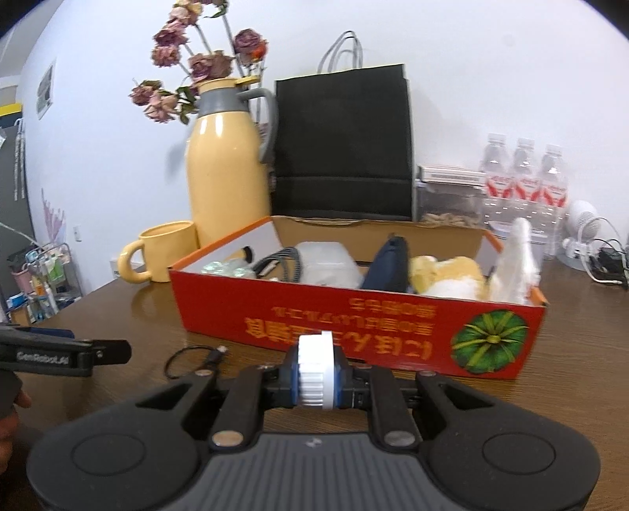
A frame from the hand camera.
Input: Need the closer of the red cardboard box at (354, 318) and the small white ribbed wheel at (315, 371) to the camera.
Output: Going with the small white ribbed wheel.
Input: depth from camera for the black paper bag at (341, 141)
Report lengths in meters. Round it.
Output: Around 0.47 m.
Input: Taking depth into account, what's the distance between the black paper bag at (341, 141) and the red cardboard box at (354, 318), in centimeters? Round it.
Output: Around 37 cm, point to point.
